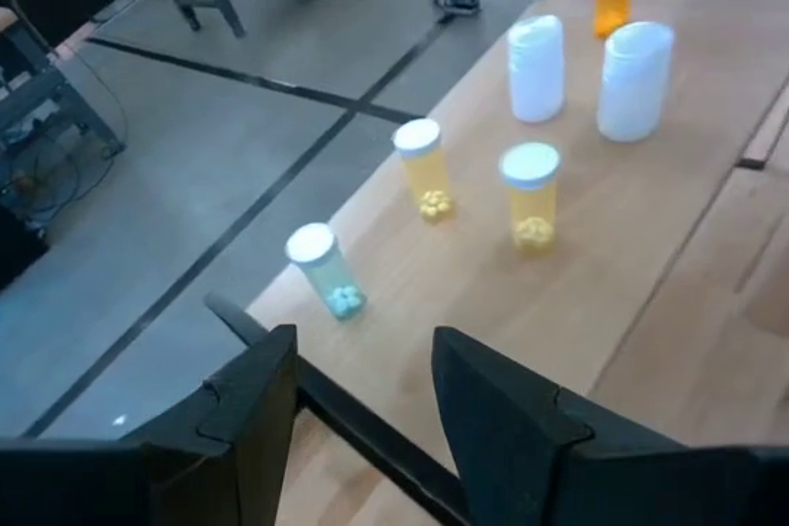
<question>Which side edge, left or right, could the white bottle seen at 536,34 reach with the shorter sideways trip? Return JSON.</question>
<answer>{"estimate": "right"}</answer>
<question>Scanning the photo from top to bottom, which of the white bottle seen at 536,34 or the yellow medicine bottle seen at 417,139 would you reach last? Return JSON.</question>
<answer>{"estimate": "the yellow medicine bottle"}</answer>
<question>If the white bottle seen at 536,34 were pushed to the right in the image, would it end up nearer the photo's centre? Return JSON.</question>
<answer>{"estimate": "no"}</answer>
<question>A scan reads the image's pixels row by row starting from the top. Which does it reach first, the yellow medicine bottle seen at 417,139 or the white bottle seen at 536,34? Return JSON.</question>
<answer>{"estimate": "the white bottle"}</answer>
